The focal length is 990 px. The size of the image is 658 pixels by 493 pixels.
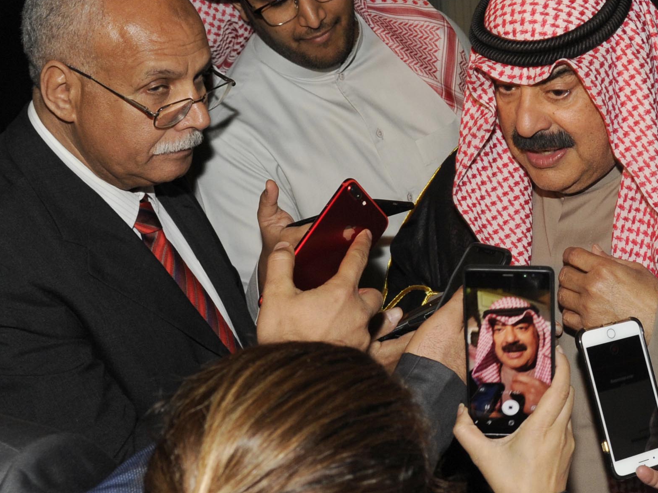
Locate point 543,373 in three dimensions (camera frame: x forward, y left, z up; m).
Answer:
(1.96, -0.43, -0.26)

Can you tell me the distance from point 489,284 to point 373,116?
5.25 ft

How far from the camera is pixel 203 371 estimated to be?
129 cm

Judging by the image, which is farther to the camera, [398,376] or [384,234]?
[384,234]

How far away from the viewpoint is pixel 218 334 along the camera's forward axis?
2.53 m

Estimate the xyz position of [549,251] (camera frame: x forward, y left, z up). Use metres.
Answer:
(2.47, -0.56, -0.01)

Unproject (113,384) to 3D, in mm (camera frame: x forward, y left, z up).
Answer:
(2271, 483, -312)

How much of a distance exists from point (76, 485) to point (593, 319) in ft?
3.69

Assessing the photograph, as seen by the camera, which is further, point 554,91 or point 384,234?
point 384,234

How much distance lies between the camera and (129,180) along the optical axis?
8.15 feet

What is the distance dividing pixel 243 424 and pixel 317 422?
0.08 metres

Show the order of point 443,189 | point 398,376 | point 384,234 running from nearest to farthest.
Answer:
1. point 398,376
2. point 443,189
3. point 384,234

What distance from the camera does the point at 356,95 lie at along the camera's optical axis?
11.2 ft

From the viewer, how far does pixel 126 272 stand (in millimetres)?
2364

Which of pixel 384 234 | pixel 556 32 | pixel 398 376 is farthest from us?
pixel 384 234

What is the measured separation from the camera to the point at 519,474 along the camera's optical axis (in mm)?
1630

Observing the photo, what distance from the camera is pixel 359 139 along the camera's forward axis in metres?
3.38

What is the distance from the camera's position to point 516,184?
2481 millimetres

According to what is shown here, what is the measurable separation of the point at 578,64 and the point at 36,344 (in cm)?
137

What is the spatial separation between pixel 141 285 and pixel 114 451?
40 cm

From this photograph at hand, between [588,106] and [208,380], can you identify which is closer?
[208,380]

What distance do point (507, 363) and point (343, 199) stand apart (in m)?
0.66

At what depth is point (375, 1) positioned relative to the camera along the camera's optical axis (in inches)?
145
